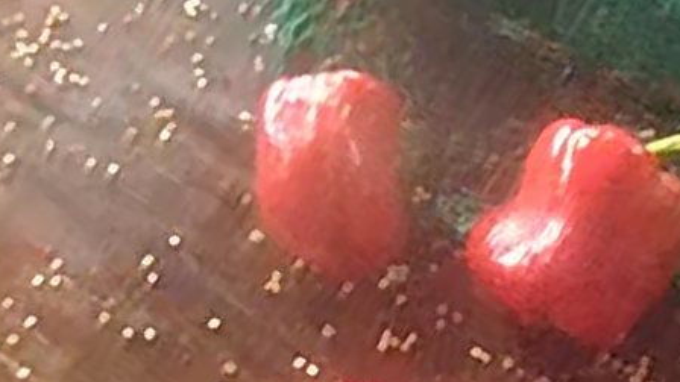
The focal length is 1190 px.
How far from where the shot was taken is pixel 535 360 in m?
0.518

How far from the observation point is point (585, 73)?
0.576m

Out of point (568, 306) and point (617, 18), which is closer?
point (568, 306)

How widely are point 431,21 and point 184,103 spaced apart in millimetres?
128

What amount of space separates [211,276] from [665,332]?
0.671 feet

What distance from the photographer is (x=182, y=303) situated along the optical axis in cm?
54.1

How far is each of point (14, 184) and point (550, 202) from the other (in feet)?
0.842

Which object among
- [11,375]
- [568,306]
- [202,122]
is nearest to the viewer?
[568,306]

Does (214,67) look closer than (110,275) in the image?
No

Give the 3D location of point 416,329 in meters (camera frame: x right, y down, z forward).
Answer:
(0.034, 0.062, 0.528)

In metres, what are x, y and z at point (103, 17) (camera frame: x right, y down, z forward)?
(-0.121, -0.089, 0.625)

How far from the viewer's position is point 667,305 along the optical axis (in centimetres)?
52.0

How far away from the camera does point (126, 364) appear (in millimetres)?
527

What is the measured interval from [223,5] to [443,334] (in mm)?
215

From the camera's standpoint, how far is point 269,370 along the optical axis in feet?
1.714

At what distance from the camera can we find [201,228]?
0.558 metres

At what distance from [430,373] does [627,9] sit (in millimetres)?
203

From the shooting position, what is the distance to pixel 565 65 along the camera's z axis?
22.74 inches

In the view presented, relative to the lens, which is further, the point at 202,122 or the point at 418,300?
the point at 202,122

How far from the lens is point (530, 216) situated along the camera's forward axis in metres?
0.489

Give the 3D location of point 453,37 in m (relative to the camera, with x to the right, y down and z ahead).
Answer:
(0.055, -0.075, 0.577)

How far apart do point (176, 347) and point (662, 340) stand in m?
0.214

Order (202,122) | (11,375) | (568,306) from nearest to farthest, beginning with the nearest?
(568,306)
(11,375)
(202,122)
